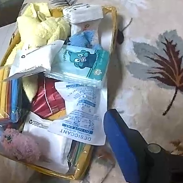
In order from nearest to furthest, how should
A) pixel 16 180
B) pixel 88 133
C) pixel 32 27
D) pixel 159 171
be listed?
pixel 159 171
pixel 88 133
pixel 16 180
pixel 32 27

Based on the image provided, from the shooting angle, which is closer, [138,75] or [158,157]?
[158,157]

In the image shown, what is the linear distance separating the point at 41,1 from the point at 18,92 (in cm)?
34.4

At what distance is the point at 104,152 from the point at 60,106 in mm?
83

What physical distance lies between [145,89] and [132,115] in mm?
42

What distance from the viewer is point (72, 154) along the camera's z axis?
0.219 meters

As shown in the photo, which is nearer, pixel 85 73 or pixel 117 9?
pixel 85 73

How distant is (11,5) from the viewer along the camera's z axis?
1154mm

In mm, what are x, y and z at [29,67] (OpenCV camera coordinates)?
(-77, -30, 219)

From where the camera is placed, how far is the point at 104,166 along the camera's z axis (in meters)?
0.214

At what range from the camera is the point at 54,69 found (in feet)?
0.724

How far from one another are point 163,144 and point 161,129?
0.066 ft

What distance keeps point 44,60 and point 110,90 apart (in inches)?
4.01

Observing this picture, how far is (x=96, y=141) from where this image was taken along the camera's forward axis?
20.7 centimetres

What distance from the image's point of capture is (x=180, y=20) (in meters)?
0.309

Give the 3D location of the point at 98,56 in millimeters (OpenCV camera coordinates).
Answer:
(10, -44, 231)

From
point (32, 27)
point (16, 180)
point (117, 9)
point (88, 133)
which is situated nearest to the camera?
point (88, 133)

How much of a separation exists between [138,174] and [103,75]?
148 mm

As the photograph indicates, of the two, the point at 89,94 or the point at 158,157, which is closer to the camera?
the point at 158,157

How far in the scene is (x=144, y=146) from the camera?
0.304 feet

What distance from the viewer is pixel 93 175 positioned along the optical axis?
211mm

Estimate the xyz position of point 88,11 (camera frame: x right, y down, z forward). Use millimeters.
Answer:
(-1, -120, 265)

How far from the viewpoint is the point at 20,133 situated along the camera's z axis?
0.212 metres
